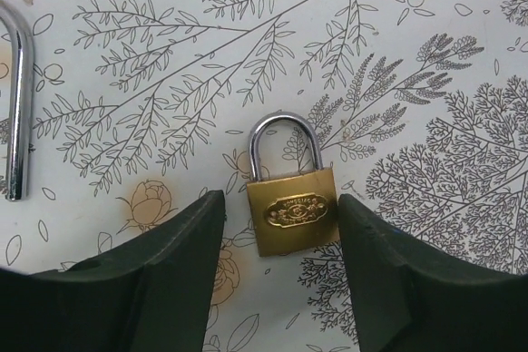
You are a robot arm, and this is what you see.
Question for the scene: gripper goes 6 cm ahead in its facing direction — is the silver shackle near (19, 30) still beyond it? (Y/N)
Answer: N
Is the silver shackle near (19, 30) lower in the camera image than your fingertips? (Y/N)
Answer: N.
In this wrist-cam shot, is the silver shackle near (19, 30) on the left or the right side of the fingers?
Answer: Should be left.
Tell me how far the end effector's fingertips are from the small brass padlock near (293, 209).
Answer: approx 0.3 in
